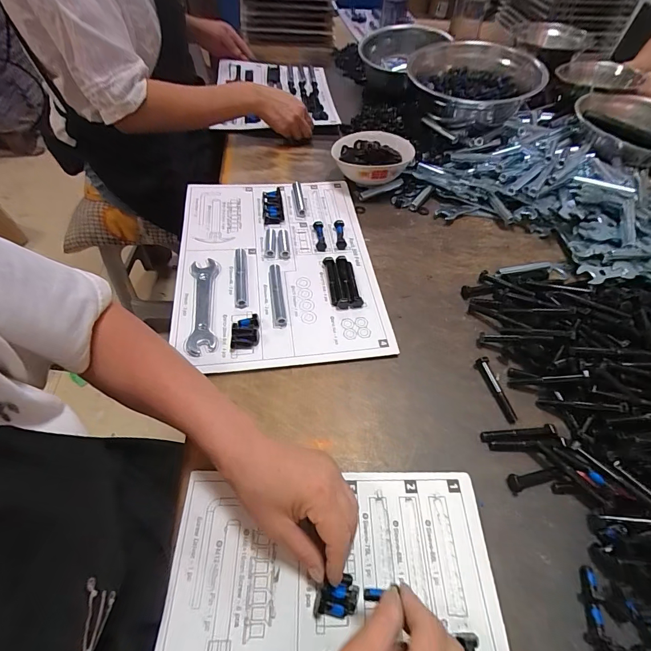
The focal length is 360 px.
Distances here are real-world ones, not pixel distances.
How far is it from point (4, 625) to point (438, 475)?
327 mm

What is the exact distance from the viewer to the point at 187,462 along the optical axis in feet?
1.175

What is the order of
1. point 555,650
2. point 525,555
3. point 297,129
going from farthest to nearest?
point 297,129
point 525,555
point 555,650

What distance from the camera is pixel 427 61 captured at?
78.7 cm

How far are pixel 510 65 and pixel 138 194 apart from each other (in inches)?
33.64

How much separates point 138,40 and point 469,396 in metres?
0.800

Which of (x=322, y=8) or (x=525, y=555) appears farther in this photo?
(x=322, y=8)

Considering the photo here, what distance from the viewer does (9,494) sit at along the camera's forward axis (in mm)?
186

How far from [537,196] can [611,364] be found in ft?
1.213

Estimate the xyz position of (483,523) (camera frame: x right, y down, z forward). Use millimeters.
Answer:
(152, 191, 343)

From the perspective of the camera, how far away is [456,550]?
0.325 metres

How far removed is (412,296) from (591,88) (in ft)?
2.545

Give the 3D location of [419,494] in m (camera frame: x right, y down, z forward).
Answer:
(0.092, 0.166, 0.350)

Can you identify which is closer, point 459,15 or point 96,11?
point 96,11

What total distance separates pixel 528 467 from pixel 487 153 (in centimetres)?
58.9

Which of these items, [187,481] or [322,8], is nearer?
[187,481]

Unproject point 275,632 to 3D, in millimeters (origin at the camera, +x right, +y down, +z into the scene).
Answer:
(-40, 244, 284)

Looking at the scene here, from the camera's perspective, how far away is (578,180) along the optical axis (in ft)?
2.027

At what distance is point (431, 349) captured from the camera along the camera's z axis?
0.464 meters

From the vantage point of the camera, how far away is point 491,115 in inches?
27.07

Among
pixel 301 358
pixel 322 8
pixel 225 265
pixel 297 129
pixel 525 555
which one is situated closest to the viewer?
pixel 525 555

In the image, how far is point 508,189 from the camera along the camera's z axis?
2.089ft

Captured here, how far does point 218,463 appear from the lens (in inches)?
11.90
